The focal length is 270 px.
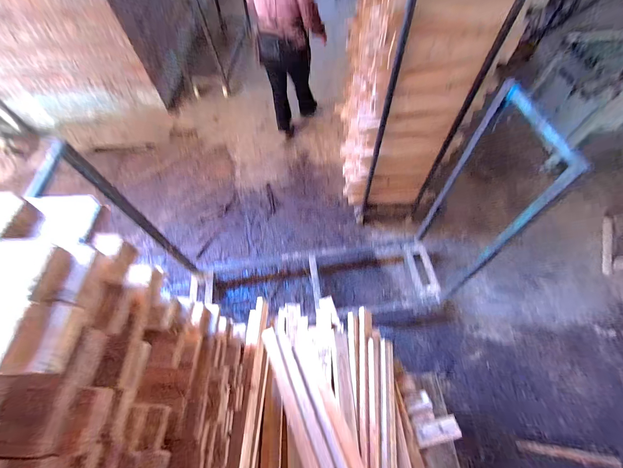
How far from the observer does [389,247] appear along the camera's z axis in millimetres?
1973

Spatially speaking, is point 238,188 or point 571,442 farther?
point 238,188

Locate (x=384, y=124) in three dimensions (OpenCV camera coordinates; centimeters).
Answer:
(36.3, -54.6, 135.3)

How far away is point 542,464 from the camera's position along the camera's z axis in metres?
1.400

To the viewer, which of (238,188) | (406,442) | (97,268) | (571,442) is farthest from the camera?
(238,188)

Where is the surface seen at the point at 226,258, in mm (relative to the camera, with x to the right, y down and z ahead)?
(-648, 187, 2063)

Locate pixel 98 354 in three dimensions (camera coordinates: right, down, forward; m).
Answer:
(-0.225, 0.128, 0.288)

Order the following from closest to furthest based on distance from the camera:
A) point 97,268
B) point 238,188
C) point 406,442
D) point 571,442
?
point 97,268 → point 406,442 → point 571,442 → point 238,188

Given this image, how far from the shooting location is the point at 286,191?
2.363 meters

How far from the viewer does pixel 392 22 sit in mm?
1030

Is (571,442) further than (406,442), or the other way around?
(571,442)

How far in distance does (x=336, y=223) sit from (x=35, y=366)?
6.639 ft

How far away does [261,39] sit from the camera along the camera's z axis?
1991 millimetres

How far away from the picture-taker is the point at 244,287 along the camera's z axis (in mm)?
1939

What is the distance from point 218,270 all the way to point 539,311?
2.187 m

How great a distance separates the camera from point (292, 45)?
2040mm

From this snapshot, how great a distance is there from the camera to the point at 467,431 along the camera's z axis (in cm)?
149.4

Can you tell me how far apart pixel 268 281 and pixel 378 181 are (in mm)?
1034

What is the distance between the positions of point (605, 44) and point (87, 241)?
293.7cm

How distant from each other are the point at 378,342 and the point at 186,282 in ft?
5.129

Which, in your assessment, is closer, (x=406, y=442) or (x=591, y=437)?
(x=406, y=442)

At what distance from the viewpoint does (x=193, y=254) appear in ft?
6.731

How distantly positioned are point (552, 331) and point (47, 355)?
2.352m
